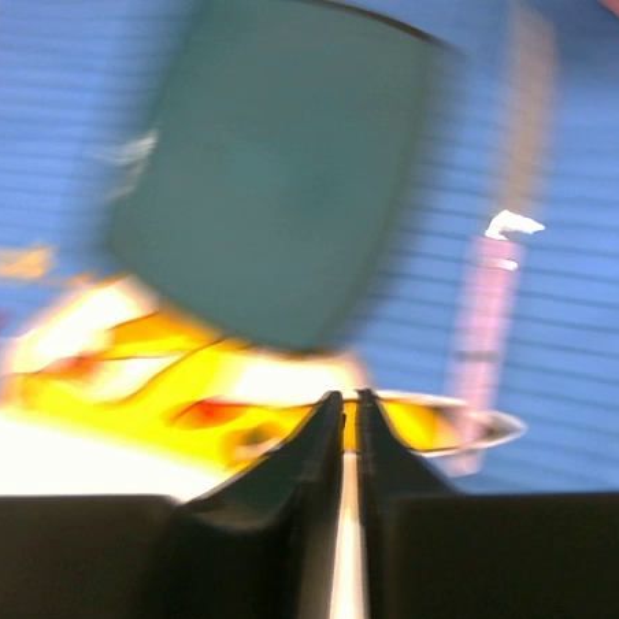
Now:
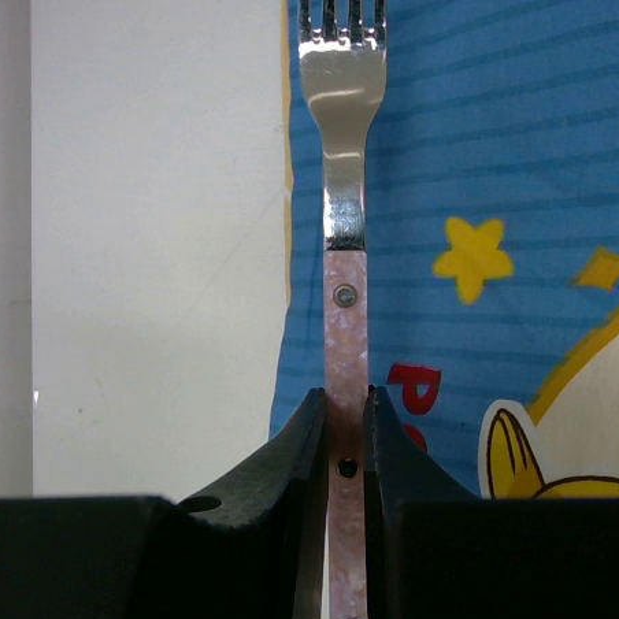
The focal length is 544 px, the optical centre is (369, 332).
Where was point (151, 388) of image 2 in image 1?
out of view
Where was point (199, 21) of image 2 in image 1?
out of view
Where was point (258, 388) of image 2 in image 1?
out of view
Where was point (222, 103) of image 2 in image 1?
out of view
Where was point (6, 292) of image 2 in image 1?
out of view
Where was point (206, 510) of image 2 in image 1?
on the gripper
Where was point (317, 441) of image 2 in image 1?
on the gripper
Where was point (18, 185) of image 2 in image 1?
out of view
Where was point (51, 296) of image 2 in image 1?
out of view
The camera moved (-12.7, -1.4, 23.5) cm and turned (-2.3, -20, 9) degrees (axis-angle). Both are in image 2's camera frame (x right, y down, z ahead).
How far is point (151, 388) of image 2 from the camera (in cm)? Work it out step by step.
Same point in image 1: out of view, so can't triangulate
Depth ≈ 28.7 cm
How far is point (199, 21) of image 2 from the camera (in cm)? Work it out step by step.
Same point in image 1: out of view, so can't triangulate
Depth ≈ 25.5 cm
